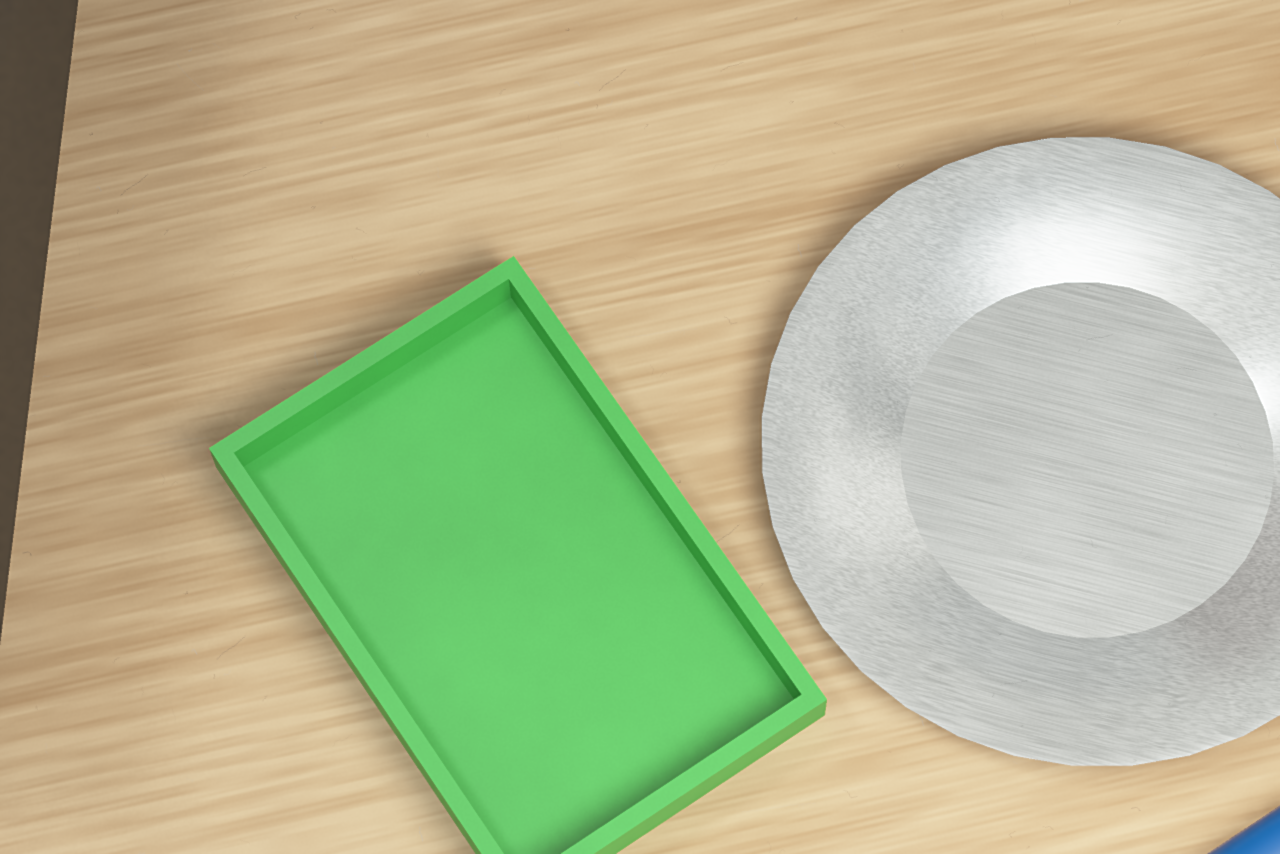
From where the picture was taken, the tray located at (518, 578) is about 133 cm away.
From where the picture was taken, the plate located at (1045, 450) is about 134 cm away.
From where the picture was taken, the point at (707, 691) is about 132 cm away.
From where the picture was taken, the point at (1062, 688) is about 131 cm away.
From where the picture was taken, the point at (1255, 364) is about 135 cm away.
